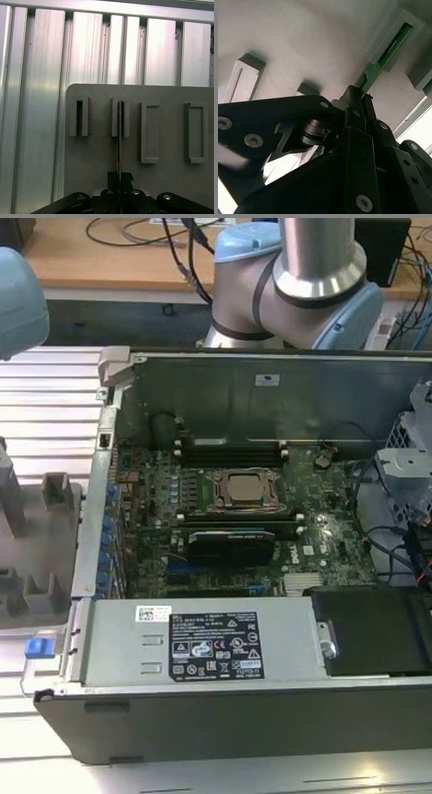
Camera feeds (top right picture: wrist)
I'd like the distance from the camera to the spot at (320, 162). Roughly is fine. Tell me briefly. 8 cm, roughly.
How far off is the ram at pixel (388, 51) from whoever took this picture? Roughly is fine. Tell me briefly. I'd say 13 cm.
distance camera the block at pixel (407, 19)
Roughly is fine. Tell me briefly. That's 12 cm.
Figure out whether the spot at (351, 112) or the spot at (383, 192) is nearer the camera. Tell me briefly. The spot at (383, 192) is nearer.
